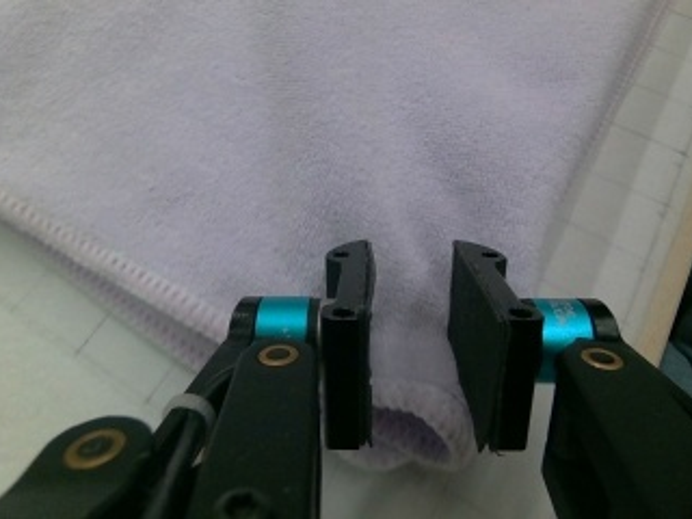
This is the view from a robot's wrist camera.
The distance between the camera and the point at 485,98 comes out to 13.7 centimeters.
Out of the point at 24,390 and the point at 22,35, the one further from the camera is the point at 22,35.
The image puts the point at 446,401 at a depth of 9.0 centimeters.
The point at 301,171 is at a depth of 12.5 centimeters.
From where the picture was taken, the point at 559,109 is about 14.1 centimeters away.
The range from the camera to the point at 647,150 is 13.7 centimeters.
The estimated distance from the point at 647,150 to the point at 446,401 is 10.5 centimeters.
